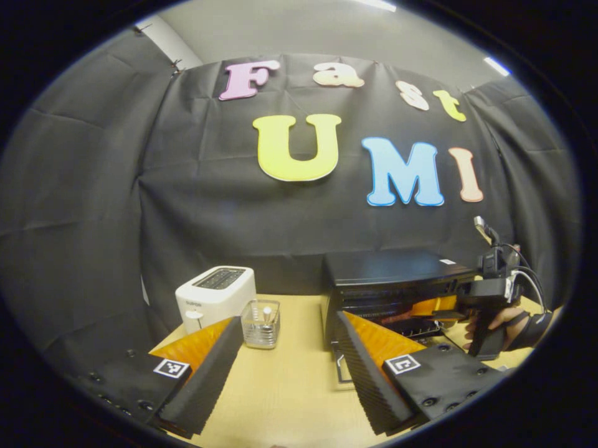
[request] Which is closer: the point at (142, 122), the oven at (392, 280)?
[reply] the oven at (392, 280)
[request] quick check: the point at (374, 317) or the point at (244, 93) closer to cam?
[reply] the point at (374, 317)
[request] Could you work out the distance between the point at (244, 93) and the point at (256, 117)?
[reply] around 21.2 cm
